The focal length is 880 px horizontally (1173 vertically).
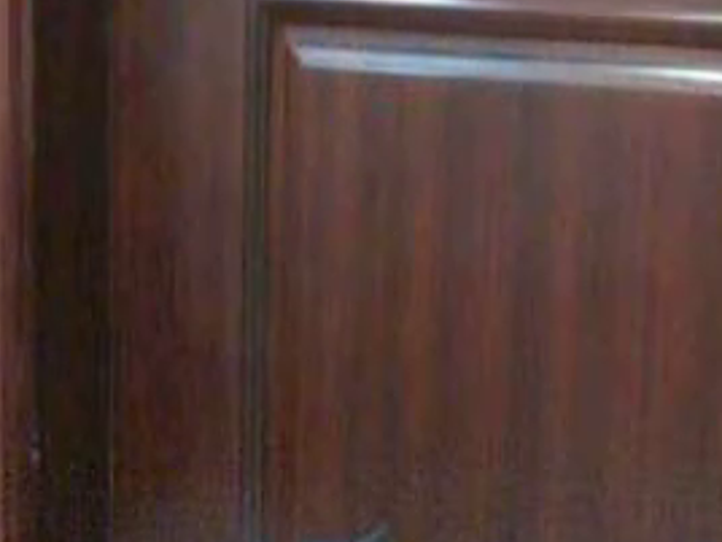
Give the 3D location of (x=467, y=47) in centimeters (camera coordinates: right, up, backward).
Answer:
(8.6, 13.3, -69.3)

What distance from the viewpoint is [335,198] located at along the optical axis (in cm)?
73.0

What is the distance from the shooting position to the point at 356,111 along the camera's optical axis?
720mm

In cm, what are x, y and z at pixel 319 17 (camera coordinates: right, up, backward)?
(-2.9, 15.2, -72.3)

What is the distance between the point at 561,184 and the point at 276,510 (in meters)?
0.313

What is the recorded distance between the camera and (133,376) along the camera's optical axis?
78.2 centimetres

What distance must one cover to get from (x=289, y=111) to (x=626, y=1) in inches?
10.94

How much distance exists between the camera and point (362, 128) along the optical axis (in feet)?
2.363

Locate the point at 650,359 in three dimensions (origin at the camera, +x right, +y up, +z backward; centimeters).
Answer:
(23.1, -5.4, -67.0)

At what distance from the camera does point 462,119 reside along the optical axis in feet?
2.290

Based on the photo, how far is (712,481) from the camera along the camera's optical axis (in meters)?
0.662

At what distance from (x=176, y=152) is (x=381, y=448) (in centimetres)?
24.6

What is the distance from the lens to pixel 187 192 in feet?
2.496

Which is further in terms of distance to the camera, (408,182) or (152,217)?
(152,217)

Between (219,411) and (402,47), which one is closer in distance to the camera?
(402,47)

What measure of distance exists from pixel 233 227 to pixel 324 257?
0.254 ft

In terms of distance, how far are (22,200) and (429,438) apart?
32.4cm

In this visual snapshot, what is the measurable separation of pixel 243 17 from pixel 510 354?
295 mm

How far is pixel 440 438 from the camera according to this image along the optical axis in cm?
72.1

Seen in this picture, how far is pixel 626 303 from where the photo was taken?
672 millimetres
